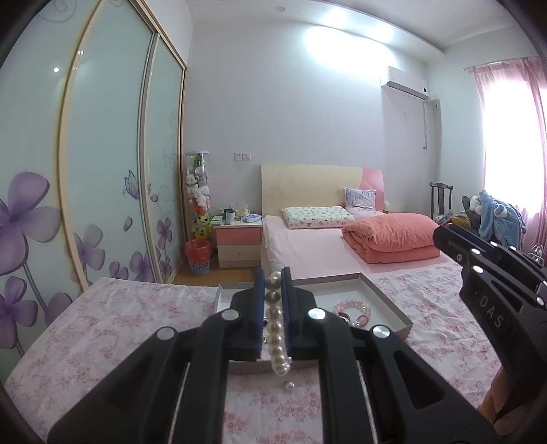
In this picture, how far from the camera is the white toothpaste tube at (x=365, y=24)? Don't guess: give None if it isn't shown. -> None
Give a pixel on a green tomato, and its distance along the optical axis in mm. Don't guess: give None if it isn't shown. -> None
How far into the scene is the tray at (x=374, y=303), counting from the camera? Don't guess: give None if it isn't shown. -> 380 millimeters.
